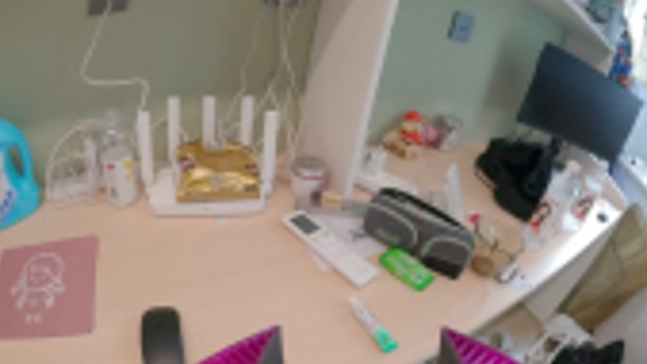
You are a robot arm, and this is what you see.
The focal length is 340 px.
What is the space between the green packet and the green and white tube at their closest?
roughly 0.099 m
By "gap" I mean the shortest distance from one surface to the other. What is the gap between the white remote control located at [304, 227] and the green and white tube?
roughly 0.036 m
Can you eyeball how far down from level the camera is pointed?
roughly 31 degrees
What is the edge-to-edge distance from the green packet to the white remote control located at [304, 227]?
roughly 0.030 m
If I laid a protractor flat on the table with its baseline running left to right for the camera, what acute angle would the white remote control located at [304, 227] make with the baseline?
roughly 46 degrees
